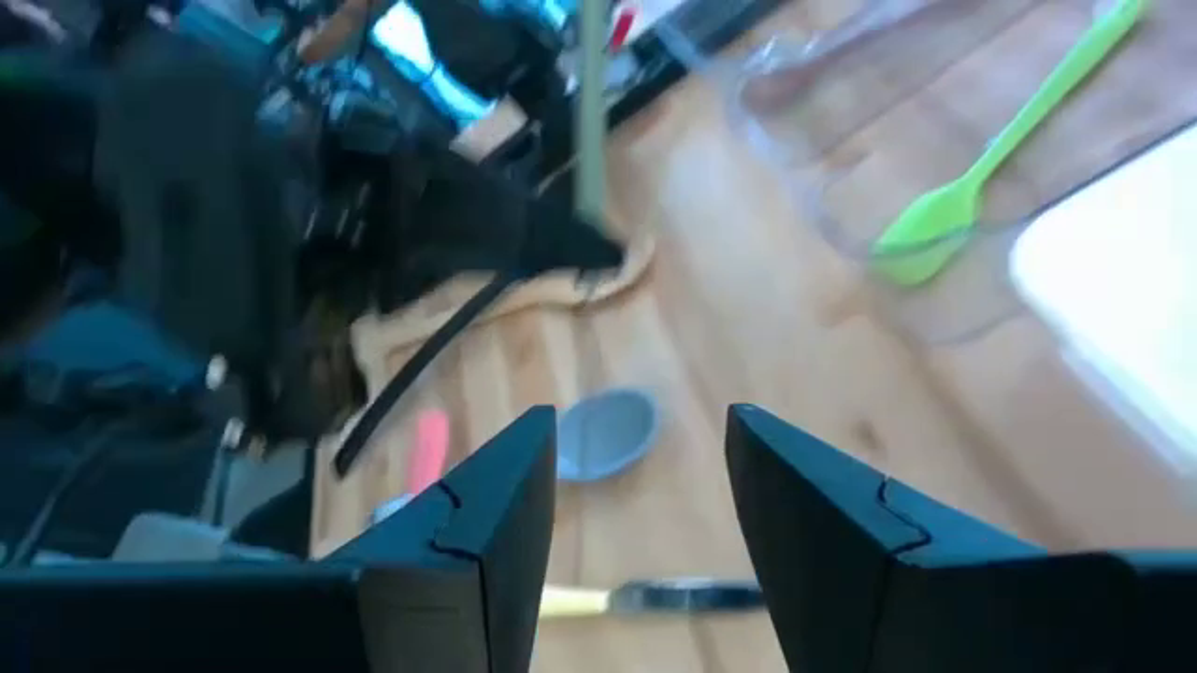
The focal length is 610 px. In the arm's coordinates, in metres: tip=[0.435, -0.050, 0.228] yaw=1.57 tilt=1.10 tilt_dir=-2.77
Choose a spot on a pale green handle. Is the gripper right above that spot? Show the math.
Pale green handle: pixel (1108, 30)
Spot straight below the gripper: (930, 627)
Gap right in the picture ≈ 0.177 m
Gap up in the picture ≈ 0.282 m
Picture right, in the arm's axes = (cos(yaw), sin(yaw)) = (cos(1.57), sin(1.57)) = (0.001, 1.000)
Picture up, in the arm's axes = (-sin(yaw), cos(yaw)) = (-1.000, 0.001)
Move = gap right · picture right + gap up · picture up = 0.177 · (0.001, 1.000) + 0.282 · (-1.000, 0.001) = (-0.282, 0.177) m
Target = tip + move = (0.435, -0.050) + (-0.282, 0.177) = (0.153, 0.127) m
Length of the move = √((-0.282)² + 0.177²) = 0.333 m
Lined up (within 0.02 m)? 0.333 ≥ 0.02, so no
